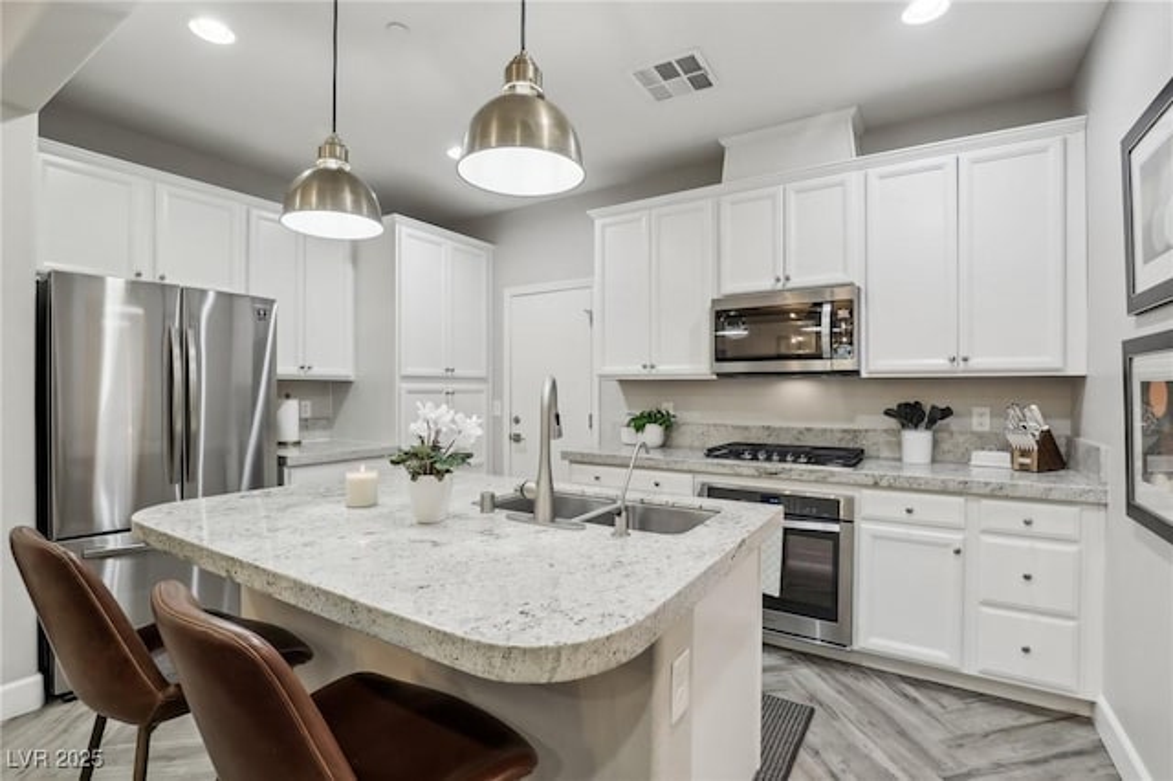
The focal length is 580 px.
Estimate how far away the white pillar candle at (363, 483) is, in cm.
179.4
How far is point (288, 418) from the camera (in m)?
3.770
